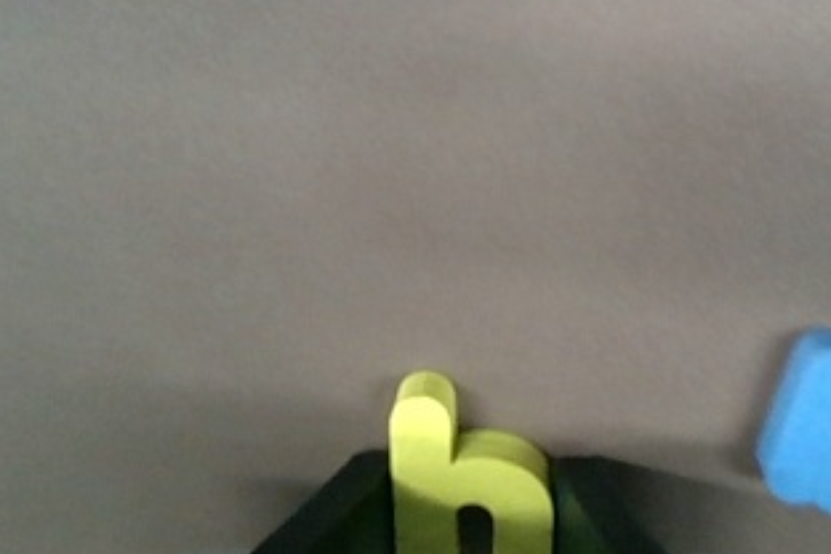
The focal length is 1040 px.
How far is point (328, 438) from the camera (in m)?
0.153
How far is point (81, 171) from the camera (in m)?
0.145
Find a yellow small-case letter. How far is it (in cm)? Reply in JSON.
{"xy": [472, 496], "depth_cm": 14.4}
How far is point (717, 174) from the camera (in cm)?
14.3
